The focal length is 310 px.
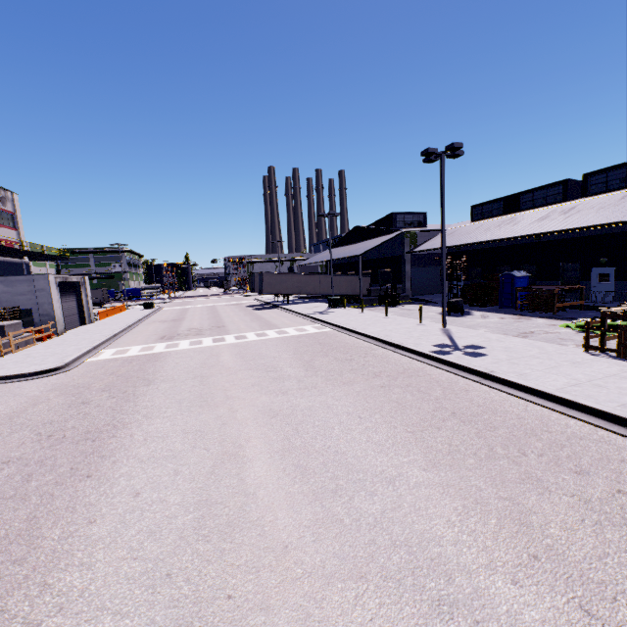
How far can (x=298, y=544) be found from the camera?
455cm

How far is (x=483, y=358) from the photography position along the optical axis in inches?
475

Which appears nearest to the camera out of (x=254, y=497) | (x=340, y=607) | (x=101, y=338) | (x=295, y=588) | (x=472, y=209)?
(x=340, y=607)

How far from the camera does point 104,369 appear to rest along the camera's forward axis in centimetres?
1489

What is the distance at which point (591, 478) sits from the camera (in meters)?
5.52

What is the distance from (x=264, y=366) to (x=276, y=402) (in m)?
4.10

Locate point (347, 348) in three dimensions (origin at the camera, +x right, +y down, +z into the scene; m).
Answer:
(1.74, 1.79, 16.09)

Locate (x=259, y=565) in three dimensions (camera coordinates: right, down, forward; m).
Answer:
(-0.74, 3.42, 4.25)

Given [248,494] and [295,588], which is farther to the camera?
[248,494]

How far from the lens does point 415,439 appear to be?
713 cm

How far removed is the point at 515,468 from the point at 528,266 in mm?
29173

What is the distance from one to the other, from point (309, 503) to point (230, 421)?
155 inches

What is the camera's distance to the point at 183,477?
6.27 metres

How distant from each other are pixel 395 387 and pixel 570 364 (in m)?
6.09

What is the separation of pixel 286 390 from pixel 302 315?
18.9 meters

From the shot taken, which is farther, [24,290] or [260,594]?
[24,290]

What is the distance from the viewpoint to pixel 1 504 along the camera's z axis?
5.83 metres

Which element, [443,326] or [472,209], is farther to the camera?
[472,209]

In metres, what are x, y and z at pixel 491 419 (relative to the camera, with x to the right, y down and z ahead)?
(4.43, 2.65, 7.81)

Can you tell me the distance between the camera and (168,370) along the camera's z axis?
1402cm

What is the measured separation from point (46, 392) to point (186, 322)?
727 inches

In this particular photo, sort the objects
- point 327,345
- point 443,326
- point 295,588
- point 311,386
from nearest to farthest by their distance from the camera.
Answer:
point 295,588
point 311,386
point 327,345
point 443,326

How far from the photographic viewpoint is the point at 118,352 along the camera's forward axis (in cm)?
1872
